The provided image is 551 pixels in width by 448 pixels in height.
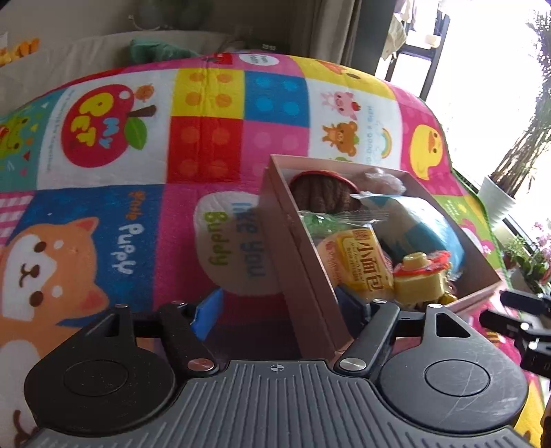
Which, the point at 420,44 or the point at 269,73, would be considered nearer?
the point at 269,73

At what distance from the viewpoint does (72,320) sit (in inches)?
5.63

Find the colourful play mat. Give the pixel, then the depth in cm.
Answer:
(103, 221), 22.7 cm

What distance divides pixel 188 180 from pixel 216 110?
10.2cm

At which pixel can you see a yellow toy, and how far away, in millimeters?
(418, 276), 149 millimeters

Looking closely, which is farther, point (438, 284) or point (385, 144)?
point (385, 144)

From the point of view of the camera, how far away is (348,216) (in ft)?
0.72

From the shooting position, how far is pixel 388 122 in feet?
1.34

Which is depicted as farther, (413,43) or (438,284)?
(413,43)

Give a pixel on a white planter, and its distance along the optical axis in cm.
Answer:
[496, 200], 118.0 cm

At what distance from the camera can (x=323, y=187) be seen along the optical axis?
0.780 ft

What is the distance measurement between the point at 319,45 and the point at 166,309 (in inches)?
31.23

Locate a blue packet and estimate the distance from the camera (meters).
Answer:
[424,221], 0.206 meters

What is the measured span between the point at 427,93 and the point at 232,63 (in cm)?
257.5

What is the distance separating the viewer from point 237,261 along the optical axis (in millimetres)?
230

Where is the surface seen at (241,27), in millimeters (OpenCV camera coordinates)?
(-150, -877, 865)

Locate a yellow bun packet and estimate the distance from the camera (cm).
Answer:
(362, 265), 16.6 cm

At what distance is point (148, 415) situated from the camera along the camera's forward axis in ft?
0.13

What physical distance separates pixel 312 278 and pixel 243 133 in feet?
0.81

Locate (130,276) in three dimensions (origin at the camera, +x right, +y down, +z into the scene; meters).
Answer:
(-0.123, 0.041, 0.190)

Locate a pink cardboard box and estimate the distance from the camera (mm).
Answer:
[303, 276], 164 mm

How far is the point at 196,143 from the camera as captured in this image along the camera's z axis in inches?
12.20

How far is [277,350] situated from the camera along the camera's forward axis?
0.562ft
